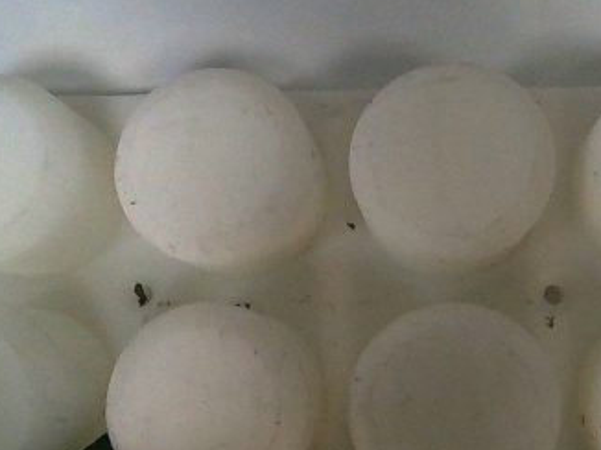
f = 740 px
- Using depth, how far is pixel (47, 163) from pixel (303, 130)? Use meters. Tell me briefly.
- A string stretched from pixel (47, 163) to pixel (303, 130) would measure 0.033 m.
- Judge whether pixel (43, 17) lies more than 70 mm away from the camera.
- Yes.
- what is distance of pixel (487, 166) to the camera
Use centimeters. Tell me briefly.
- Pixel (487, 166) is at a depth of 8.6 cm.
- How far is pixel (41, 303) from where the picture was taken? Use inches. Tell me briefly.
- Seen from the camera, pixel (41, 303) lies at a depth of 4.3 in.
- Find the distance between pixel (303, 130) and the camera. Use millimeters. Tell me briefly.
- Relative to the camera, pixel (303, 130) sits at a depth of 95 mm.
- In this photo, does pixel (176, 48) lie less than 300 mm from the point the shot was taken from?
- Yes.
